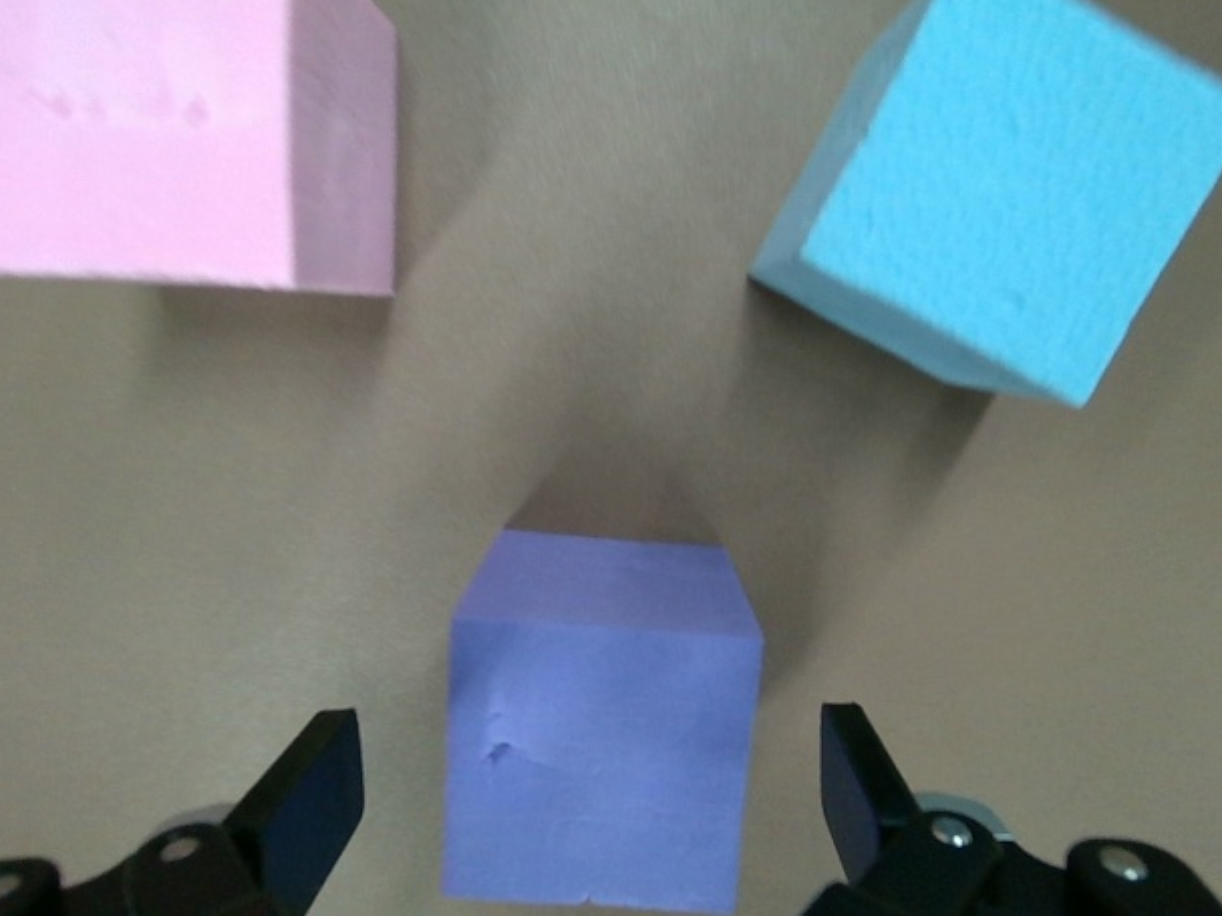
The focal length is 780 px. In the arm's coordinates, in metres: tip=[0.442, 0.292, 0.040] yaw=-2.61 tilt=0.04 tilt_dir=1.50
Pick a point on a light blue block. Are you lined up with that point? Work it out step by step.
Light blue block: pixel (1011, 192)
Spot straight below the gripper: (591, 719)
Offset right in the image ≈ 0.075 m
Offset up in the image ≈ 0.104 m
Image right, in the arm's axes = (cos(yaw), sin(yaw)) = (cos(-2.61), sin(-2.61)) = (-0.862, -0.507)
Image up, in the arm's axes = (-sin(yaw), cos(yaw)) = (0.507, -0.862)
Move = offset right × image right + offset up × image up = 0.075 × (-0.862, -0.507) + 0.104 × (0.507, -0.862) = (-0.012, -0.128) m
Target = tip + move = (0.442, 0.292) + (-0.012, -0.128) = (0.430, 0.164) m
Length of the move = √((-0.012)² + (-0.128)²) = 0.129 m
Lined up (within 0.02 m)? 0.129 ≥ 0.02, so no
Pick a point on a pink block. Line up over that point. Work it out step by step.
Pink block: pixel (166, 119)
Spot straight below the gripper: (591, 719)
Offset right in the image ≈ -0.069 m
Offset up in the image ≈ 0.119 m
Image right, in the arm's axes = (cos(yaw), sin(yaw)) = (cos(-2.61), sin(-2.61)) = (-0.862, -0.507)
Image up, in the arm's axes = (-sin(yaw), cos(yaw)) = (0.507, -0.862)
Move = offset right × image right + offset up × image up = -0.069 × (-0.862, -0.507) + 0.119 × (0.507, -0.862) = (0.120, -0.068) m
Target = tip + move = (0.442, 0.292) + (0.120, -0.068) = (0.562, 0.224) m
Length of the move = √(0.120² + (-0.068)²) = 0.138 m
Lined up already (within 0.02 m)? 0.138 ≥ 0.02, so no
